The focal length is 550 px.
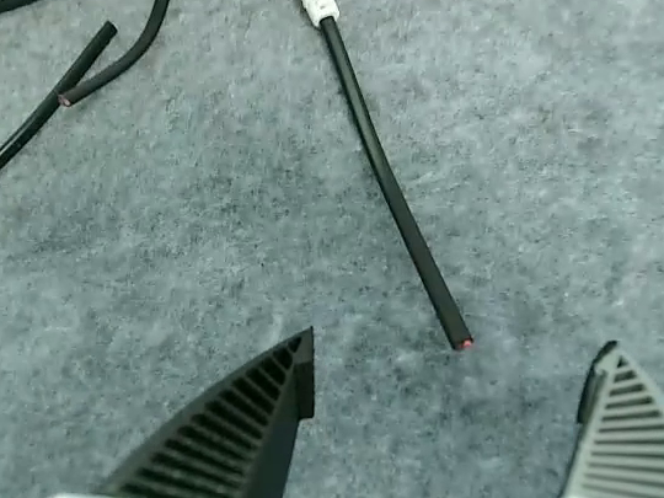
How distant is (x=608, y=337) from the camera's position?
0.149m

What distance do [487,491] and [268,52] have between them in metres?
0.158

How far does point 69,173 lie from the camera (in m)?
0.204

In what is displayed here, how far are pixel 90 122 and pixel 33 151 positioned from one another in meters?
0.024

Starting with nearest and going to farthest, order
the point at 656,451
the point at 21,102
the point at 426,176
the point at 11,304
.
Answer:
the point at 656,451
the point at 426,176
the point at 11,304
the point at 21,102

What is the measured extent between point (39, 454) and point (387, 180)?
14.1 centimetres

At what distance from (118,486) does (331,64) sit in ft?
0.497

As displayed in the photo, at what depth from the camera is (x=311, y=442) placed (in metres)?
0.159

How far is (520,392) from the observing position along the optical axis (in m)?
0.150

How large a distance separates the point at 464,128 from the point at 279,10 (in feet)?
0.269

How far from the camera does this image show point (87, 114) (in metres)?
0.210

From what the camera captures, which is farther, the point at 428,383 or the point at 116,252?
the point at 116,252

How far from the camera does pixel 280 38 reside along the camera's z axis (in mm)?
200

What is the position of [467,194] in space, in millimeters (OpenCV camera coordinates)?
(41, -16, 169)

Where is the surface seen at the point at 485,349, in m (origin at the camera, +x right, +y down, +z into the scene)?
(0.043, 0.028, 0.155)

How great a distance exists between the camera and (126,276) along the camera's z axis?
0.616ft

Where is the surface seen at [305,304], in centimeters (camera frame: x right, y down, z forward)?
(-0.8, 1.7, 17.0)

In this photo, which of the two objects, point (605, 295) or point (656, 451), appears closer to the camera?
point (656, 451)

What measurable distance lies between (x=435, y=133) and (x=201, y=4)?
0.344 feet

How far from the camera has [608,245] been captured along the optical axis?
156 millimetres

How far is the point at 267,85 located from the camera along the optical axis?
19.6 cm

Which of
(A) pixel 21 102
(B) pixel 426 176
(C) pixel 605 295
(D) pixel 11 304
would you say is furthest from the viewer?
(A) pixel 21 102

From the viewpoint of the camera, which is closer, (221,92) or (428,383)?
(428,383)
